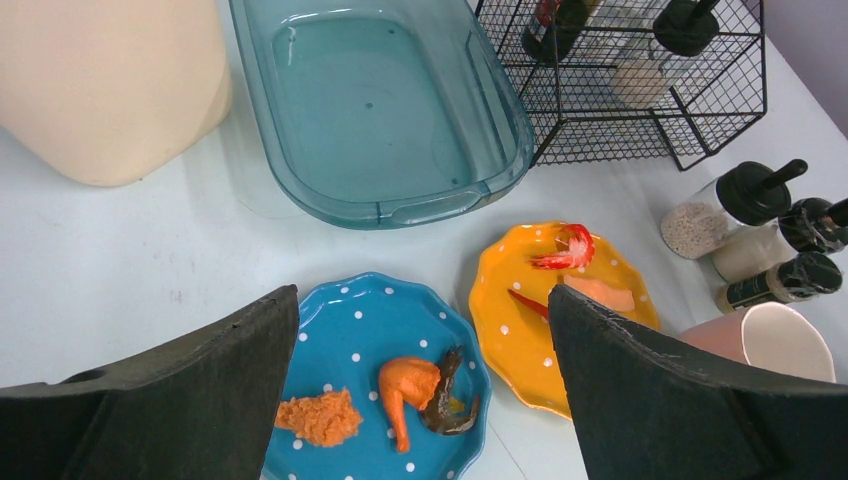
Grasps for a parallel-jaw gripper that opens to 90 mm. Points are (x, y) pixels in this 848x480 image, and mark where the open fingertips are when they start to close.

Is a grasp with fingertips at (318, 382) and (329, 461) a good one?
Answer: Yes

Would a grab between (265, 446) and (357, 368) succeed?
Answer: Yes

